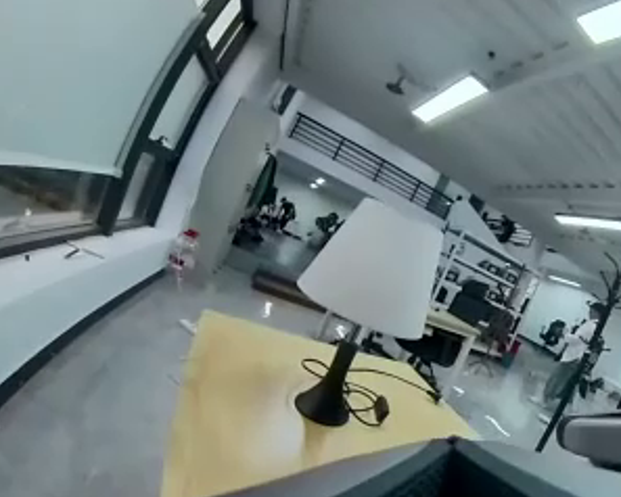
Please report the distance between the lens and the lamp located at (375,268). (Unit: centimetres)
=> 42
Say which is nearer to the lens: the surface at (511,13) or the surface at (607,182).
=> surface at (511,13)
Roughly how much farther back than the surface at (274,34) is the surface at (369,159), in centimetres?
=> 253
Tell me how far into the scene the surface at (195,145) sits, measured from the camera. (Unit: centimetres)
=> 311
